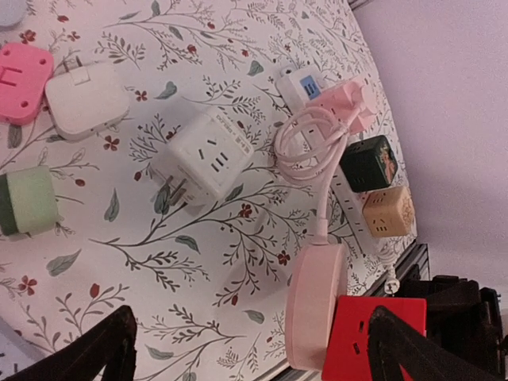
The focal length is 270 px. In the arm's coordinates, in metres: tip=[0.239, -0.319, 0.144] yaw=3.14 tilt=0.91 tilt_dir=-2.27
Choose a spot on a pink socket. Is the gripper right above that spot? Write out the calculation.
Pink socket: pixel (25, 98)
Where the gripper would land: (141, 280)
Offset right in the picture ≈ -0.115 m
Offset up in the picture ≈ 0.128 m
Picture right, in the arm's axes = (cos(yaw), sin(yaw)) = (cos(3.14), sin(3.14)) = (-1.000, 0.002)
Picture up, in the arm's axes = (-sin(yaw), cos(yaw)) = (-0.002, -1.000)
Move = offset right * picture right + offset up * picture up = -0.115 * (-1.000, 0.002) + 0.128 * (-0.002, -1.000) = (0.115, -0.128) m
New position = tip + move = (0.239, -0.319) + (0.115, -0.128) = (0.354, -0.447) m
Distance to move = sqrt(0.115^2 + (-0.128)^2) = 0.172 m
Lined up (within 0.02 m)? 0.172 >= 0.02, so no
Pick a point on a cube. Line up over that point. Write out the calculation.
Cube: pixel (389, 209)
Where the gripper would land: (141, 280)
Offset right in the picture ≈ 0.290 m
Offset up in the picture ≈ 0.073 m
Picture right, in the arm's axes = (cos(yaw), sin(yaw)) = (cos(3.14), sin(3.14)) = (-1.000, 0.002)
Picture up, in the arm's axes = (-sin(yaw), cos(yaw)) = (-0.002, -1.000)
Move = offset right * picture right + offset up * picture up = 0.290 * (-1.000, 0.002) + 0.073 * (-0.002, -1.000) = (-0.290, -0.072) m
New position = tip + move = (0.239, -0.319) + (-0.290, -0.072) = (-0.051, -0.391) m
Distance to move = sqrt((-0.290)^2 + (-0.072)^2) = 0.299 m
Lined up before the move (within 0.02 m)? 0.299 >= 0.02, so no
